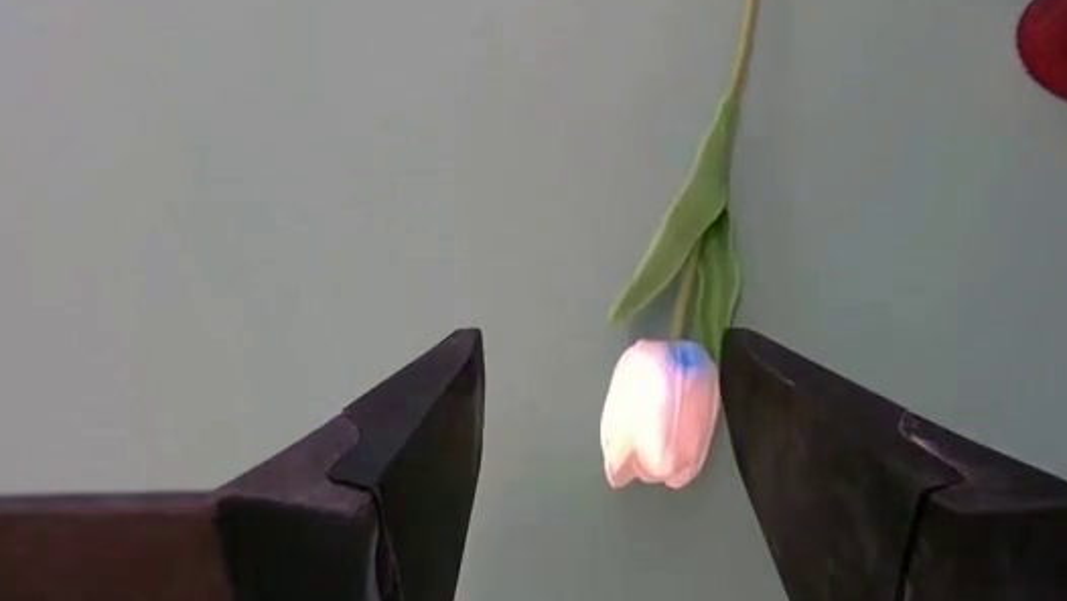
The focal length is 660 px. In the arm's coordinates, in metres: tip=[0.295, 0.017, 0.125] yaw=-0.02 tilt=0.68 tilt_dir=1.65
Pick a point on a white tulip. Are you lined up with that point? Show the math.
White tulip: at (660, 413)
Spot straight below the gripper: (603, 413)
Offset right in the picture ≈ 0.017 m
Offset up in the picture ≈ -0.001 m
Picture right, in the arm's axes = (cos(yaw), sin(yaw)) = (cos(-0.02), sin(-0.02)) = (1.000, -0.020)
Picture up, in the arm's axes = (-sin(yaw), cos(yaw)) = (0.020, 1.000)
Move = offset right × picture right + offset up × picture up = 0.017 × (1.000, -0.020) + (-0.001) × (0.020, 1.000) = (0.017, -0.001) m
Target = tip + move = (0.295, 0.017) + (0.017, -0.001) = (0.312, 0.016) m
Distance to move = √(0.017² + (-0.001)²) = 0.017 m
Lined up (within 0.02 m)? 0.017 < 0.02, so yes
